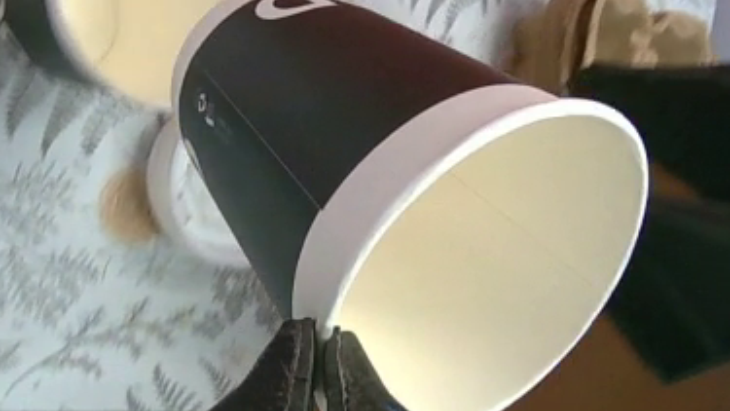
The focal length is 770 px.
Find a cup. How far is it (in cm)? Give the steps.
Pixel: (444, 211)
Endpoints: (203, 20), (590, 322)
Size in the image = √((590 − 203)² + (322 − 20)²) = 491 px
True size ≈ 12.8 cm
Depth = focal length × true size / size in the image = 770 × 12.8 / 491 = 20.1 cm
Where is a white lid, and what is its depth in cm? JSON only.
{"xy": [189, 217], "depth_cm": 40.3}
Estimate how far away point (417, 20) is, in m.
0.528
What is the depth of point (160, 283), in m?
0.425
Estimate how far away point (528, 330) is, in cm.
19.6
